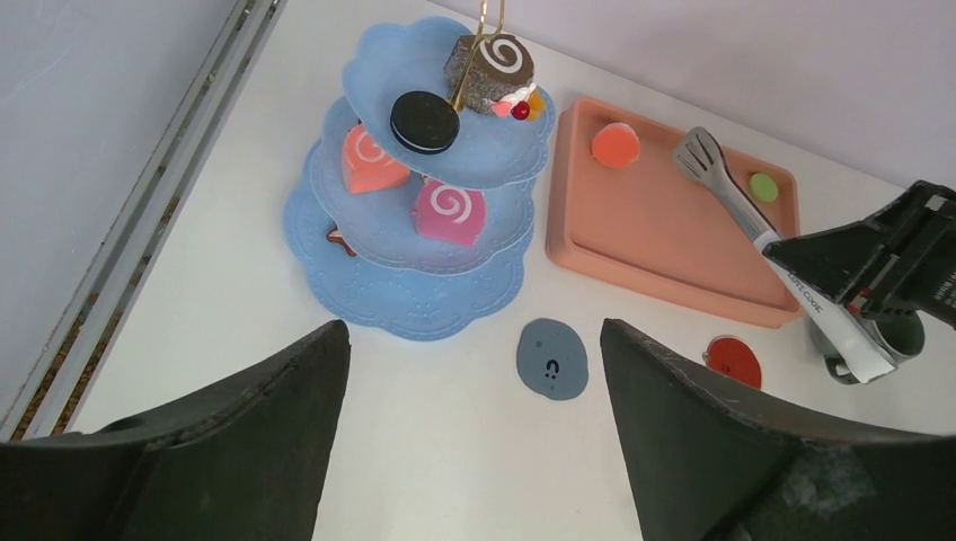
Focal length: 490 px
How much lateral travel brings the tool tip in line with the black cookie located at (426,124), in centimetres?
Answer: 3.3 left
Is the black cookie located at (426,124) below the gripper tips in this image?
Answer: No
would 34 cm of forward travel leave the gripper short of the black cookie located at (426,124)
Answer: No
